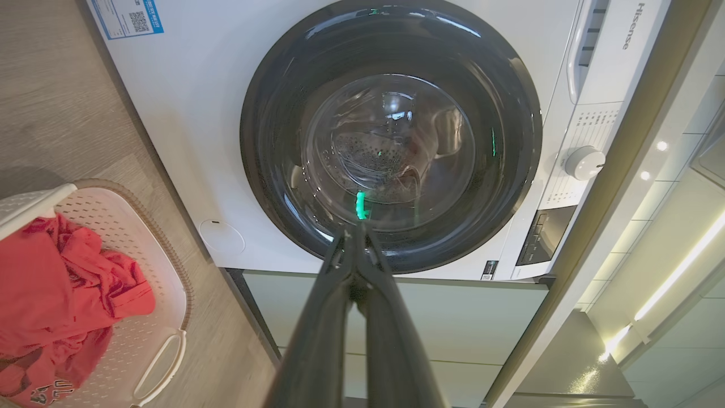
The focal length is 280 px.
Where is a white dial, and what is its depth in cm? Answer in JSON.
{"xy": [583, 162], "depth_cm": 40.8}
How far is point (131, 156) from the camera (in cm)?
50.5
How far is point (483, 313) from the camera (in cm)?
69.9
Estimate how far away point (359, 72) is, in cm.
39.9
